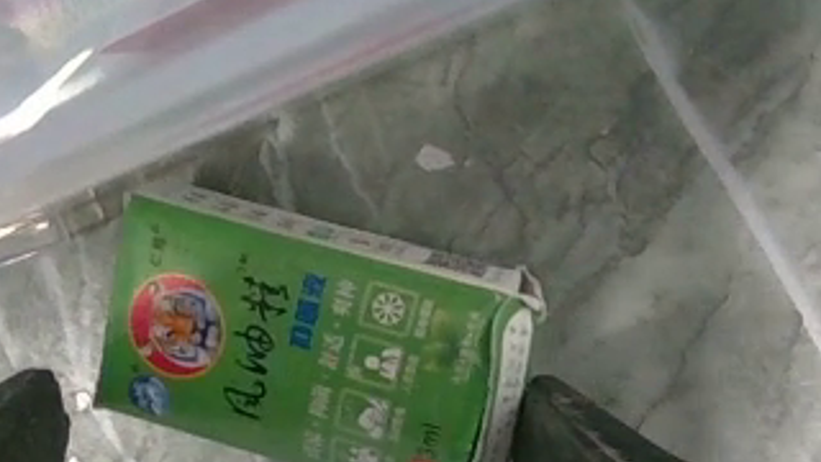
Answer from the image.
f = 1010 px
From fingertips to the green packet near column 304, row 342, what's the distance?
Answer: 1.6 cm
